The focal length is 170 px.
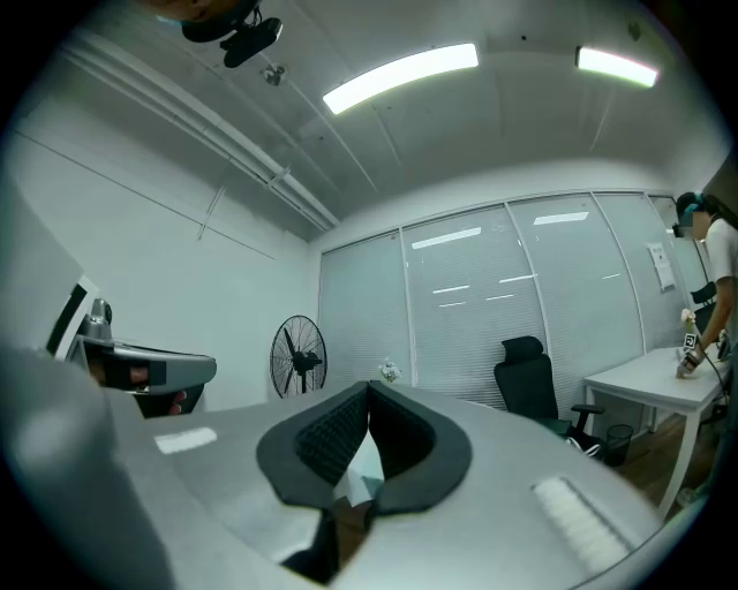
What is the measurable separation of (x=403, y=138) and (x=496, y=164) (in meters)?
1.20

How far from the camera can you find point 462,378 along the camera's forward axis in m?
1.20

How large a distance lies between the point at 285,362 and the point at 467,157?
3064mm

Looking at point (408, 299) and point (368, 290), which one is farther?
point (368, 290)

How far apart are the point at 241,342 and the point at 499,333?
2.24 meters

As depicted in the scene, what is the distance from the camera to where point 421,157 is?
6.406 ft

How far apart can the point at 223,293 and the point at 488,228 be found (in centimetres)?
252.6

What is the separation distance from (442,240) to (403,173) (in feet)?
3.90

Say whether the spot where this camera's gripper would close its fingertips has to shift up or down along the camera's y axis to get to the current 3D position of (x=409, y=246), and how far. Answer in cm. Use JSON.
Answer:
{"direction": "up", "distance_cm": 55.0}

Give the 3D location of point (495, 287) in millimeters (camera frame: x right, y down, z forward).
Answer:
(1034, -58, 1259)

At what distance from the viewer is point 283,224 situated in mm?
2097

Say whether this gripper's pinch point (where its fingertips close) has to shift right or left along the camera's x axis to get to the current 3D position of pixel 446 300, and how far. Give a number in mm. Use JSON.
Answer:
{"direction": "right", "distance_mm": 667}

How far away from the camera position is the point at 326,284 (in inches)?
82.67

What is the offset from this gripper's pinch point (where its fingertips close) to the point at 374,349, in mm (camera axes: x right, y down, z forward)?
(48, 473, 1507)

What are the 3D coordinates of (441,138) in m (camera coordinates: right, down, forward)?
(0.936, -2.050, 1.746)

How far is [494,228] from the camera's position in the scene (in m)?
1.36

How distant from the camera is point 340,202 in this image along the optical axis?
239.5cm

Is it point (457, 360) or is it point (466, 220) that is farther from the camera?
point (466, 220)

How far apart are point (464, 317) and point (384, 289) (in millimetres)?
783

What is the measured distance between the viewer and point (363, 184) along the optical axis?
2275 mm

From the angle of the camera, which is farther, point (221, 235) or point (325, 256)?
point (325, 256)

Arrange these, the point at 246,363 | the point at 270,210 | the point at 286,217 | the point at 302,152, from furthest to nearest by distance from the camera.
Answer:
the point at 286,217 → the point at 270,210 → the point at 302,152 → the point at 246,363

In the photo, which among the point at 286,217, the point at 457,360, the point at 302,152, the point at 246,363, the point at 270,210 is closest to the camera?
the point at 457,360

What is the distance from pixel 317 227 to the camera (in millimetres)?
2468

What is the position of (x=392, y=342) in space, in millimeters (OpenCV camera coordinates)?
(208, 441, 1551)

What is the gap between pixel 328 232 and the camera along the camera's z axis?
233.0cm

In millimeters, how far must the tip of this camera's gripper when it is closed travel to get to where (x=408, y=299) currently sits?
1517
